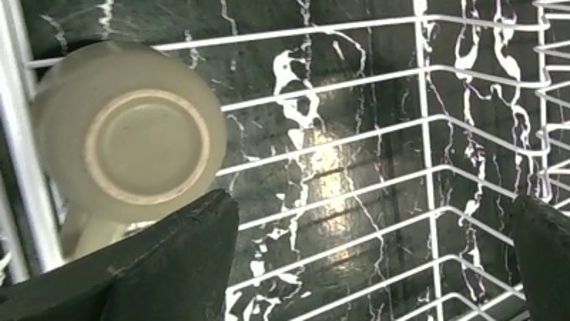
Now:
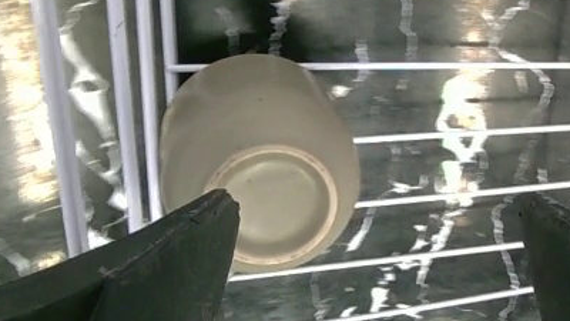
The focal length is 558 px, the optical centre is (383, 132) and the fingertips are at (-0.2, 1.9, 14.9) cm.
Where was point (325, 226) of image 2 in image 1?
[200, 163]
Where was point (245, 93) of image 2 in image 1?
[104, 58]
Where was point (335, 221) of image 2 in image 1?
[209, 158]
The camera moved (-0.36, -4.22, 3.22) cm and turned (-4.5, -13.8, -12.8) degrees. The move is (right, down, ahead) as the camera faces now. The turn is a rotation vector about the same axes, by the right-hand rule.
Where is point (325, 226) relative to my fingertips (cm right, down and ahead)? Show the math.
In image 1: (200, 163)
Lens distortion: small
Without the rotation = (200, 163) rotated by (4.5, 13.8, 12.8) degrees = (342, 94)
Parallax in y = 94 - 226 = -132 px
Pixels from centre = 94 - 132 = -38 px
Depth = (focal length * move down - pixels from centre * move ahead) / parallax = (558 * (-4.22) - (-38) * 3.22) / (-132) = (-2354.76 - (-122.36)) / (-132) = -2232.4 / (-132) = 16.9 cm
Right of the camera = (x - centre x) * depth / focal length = (325 - 383) * 16.9 / 558 = -1.8 cm
Down from the camera = (y - centre y) * depth / focal length = (226 - 132) * 16.9 / 558 = 2.8 cm
From the fingertips = (right, down, depth) - fingertips = (-1.8, 2.8, 16.9) - (-0.2, 1.9, 14.9) = (-1.6, 0.9, 2.0) cm
Would the fingertips close on that exact spot? no
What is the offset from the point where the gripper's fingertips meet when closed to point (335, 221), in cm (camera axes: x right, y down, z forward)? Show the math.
In image 1: (209, 158)
Lens distortion: small
Without the rotation = (209, 158) rotated by (4.5, 13.8, 12.8) degrees = (351, 91)
Parallax in y = 91 - 221 = -130 px
Pixels from centre = 91 - 132 = -41 px
Depth = (focal length * move down - pixels from centre * move ahead) / parallax = (558 * (-4.22) - (-41) * 3.22) / (-130) = (-2354.76 - (-132.02)) / (-130) = -2222.74 / (-130) = 17.1 cm
Right of the camera = (x - centre x) * depth / focal length = (335 - 383) * 17.1 / 558 = -1.5 cm
Down from the camera = (y - centre y) * depth / focal length = (221 - 132) * 17.1 / 558 = 2.7 cm
From the fingertips = (right, down, depth) - fingertips = (-1.5, 2.7, 17.1) - (-0.2, 1.9, 14.9) = (-1.3, 0.8, 2.2) cm
Would the fingertips close on that exact spot? no
